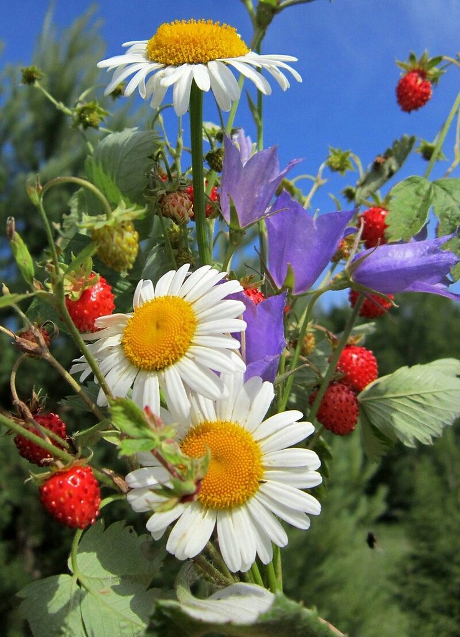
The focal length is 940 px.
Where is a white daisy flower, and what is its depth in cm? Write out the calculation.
Location: (193, 63)
Opposite edges: (98, 65), (296, 60)
Apparent span = √((296 - 98)² + (65 - 60)²) = 198 px
Actual span ≈ 3.9 cm
Distance from the camera = focal length × actual span / apparent span = 940 × 3.9 / 198 = 18.5 cm
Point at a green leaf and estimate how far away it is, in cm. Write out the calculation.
Location: (128, 160)
Opposite edges: (126, 129), (131, 201)
Apparent span = √((131 - 126)² + (201 - 129)²) = 72 px
Actual span ≈ 1.5 cm
Distance from the camera = focal length × actual span / apparent span = 940 × 1.5 / 72 = 19.6 cm
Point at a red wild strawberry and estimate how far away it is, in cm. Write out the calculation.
Location: (72, 497)
Opposite edges: (55, 473), (90, 524)
Apparent span = √((90 - 55)² + (524 - 473)²) = 62 px
Actual span ≈ 1.1 cm
Distance from the camera = focal length × actual span / apparent span = 940 × 1.1 / 62 = 16.7 cm
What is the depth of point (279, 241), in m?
0.187
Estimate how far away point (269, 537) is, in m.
0.163
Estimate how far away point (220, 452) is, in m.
0.165
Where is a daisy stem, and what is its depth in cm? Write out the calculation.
Location: (198, 173)
Opposite edges: (193, 80), (203, 264)
Apparent span = √((203 - 193)² + (264 - 80)²) = 184 px
Actual span ≈ 3.5 cm
Distance from the camera = focal length × actual span / apparent span = 940 × 3.5 / 184 = 17.9 cm
